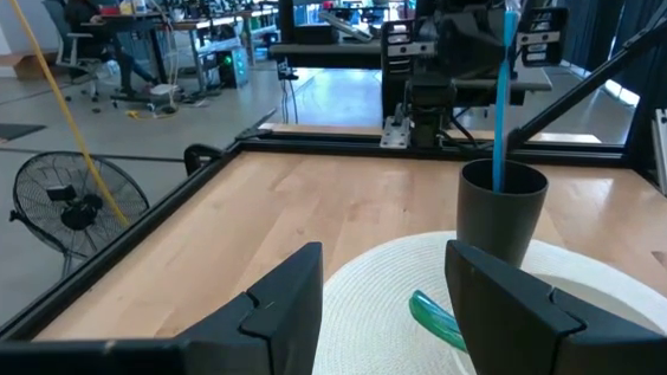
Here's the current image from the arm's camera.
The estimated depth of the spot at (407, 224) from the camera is 51.8 centimeters.
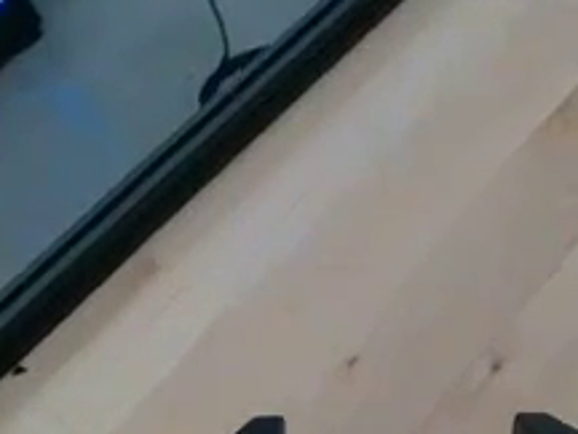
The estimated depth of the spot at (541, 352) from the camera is 27.5 centimeters.
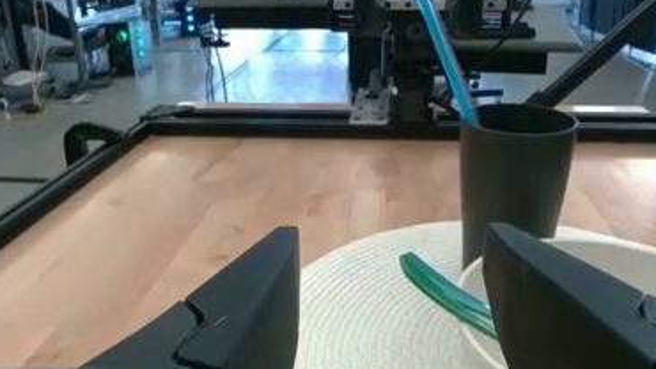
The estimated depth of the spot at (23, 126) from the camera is 371.7 centimeters.
